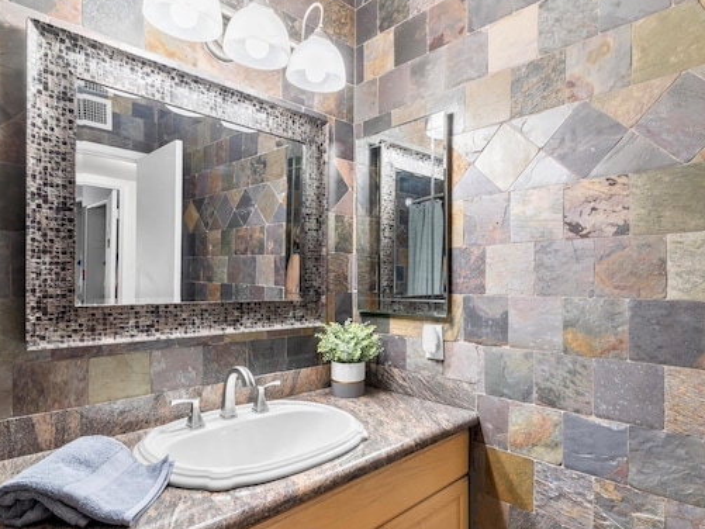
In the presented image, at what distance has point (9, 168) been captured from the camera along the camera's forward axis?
116 centimetres

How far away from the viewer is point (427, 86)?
1.77 metres

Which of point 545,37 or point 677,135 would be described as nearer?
point 677,135

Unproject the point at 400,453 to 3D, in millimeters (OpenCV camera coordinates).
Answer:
(130, 515, 1243)

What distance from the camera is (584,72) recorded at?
1351 millimetres

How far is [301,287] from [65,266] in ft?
2.73

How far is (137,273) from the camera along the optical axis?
1.39 m

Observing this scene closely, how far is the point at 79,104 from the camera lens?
4.16 feet

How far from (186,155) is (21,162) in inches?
18.2

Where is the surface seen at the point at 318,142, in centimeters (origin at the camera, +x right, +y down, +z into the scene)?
(-14, -50, 187)

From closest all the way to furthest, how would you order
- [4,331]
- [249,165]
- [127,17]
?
[4,331]
[127,17]
[249,165]

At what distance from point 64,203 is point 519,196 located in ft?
4.40

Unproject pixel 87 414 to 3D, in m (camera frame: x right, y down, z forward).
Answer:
(-0.74, 0.42, 1.27)

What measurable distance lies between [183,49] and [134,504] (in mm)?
1336

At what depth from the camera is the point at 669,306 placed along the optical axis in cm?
118

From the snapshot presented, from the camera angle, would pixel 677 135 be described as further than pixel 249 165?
No

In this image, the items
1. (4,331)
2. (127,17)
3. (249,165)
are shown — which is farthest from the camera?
(249,165)

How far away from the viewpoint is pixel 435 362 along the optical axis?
5.61 ft

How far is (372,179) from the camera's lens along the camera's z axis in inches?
77.3

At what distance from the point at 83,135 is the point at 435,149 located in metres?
1.15

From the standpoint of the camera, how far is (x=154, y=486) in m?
0.96

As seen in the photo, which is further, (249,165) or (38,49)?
(249,165)

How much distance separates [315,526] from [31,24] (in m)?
1.43
